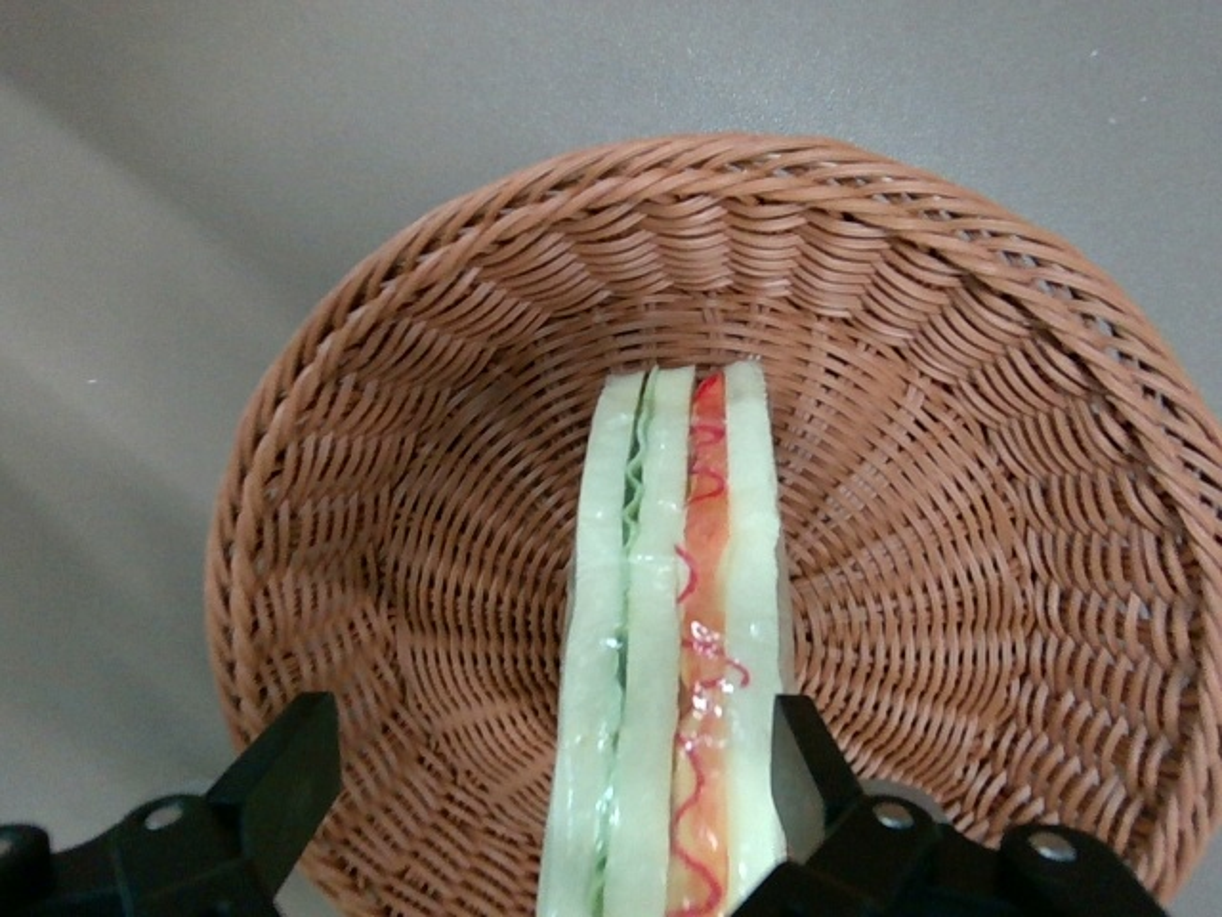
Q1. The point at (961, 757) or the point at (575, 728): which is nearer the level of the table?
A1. point at (961, 757)

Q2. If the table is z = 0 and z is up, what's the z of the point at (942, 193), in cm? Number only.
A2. 5.6

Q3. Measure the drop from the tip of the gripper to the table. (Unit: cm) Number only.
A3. 9.9

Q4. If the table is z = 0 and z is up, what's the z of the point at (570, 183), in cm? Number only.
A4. 5.2

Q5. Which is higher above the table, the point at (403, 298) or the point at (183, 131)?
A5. point at (403, 298)

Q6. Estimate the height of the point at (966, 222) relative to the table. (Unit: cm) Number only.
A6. 5.6

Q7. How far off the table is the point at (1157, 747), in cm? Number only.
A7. 4.8

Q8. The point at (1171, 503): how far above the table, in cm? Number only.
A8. 5.3

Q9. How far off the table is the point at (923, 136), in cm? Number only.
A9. 0.0

